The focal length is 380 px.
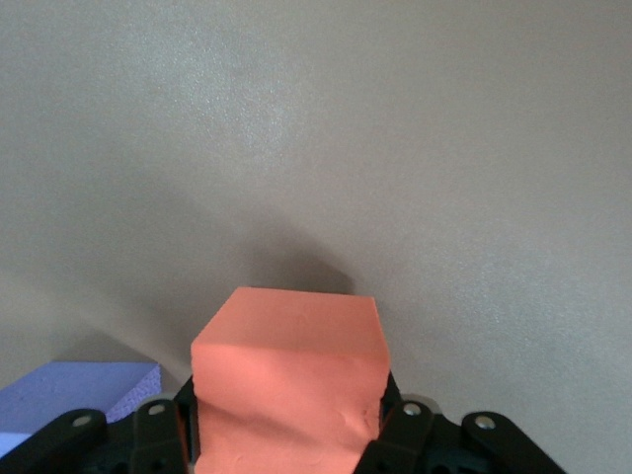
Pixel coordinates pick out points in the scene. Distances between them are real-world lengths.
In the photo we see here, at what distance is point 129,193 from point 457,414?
0.653 ft

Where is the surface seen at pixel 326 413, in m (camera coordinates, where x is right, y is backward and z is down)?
(0.002, -0.120, 0.054)

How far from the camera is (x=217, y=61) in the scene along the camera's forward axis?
0.575ft

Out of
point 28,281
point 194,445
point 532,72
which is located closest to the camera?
point 194,445

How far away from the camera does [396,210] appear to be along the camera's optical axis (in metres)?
0.183

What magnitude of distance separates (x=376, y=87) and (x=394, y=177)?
0.042 m

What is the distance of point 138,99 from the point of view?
0.179m

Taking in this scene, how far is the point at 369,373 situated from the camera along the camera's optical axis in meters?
0.118

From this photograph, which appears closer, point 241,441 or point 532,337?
point 241,441

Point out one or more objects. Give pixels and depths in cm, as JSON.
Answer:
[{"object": "orange block", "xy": [289, 390], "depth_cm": 11.9}]

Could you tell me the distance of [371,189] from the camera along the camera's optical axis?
0.181 meters

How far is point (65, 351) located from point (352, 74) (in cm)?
20.0

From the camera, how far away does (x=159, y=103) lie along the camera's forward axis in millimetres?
179

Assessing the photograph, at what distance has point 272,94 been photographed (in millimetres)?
177

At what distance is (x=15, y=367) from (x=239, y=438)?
0.510 feet

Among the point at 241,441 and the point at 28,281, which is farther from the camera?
the point at 28,281

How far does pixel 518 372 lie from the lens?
0.632 feet

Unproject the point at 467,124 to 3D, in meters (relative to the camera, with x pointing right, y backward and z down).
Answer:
(0.069, -0.176, -0.054)
